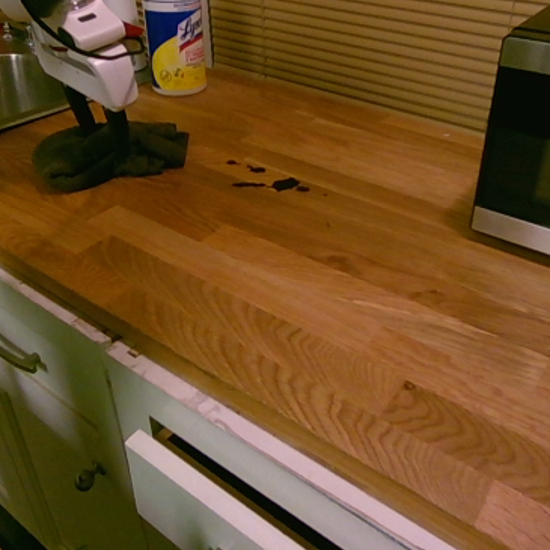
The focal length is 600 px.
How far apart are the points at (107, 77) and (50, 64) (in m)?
0.156
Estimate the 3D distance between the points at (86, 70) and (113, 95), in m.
0.055
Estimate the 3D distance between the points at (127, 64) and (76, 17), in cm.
7.7
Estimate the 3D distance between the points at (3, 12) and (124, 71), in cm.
14.7
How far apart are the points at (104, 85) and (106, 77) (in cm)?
0.9
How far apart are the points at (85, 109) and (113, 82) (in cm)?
16.3
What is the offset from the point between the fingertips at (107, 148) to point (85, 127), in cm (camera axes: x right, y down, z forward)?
-3.5, -3.1, 0.6
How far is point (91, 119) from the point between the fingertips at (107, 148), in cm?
5.1
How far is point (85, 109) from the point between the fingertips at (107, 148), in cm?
6.4
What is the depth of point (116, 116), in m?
0.781
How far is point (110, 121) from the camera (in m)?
0.777
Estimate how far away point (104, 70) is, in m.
0.703
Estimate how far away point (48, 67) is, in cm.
82.1
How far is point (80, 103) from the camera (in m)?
0.846
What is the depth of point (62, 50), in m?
0.737
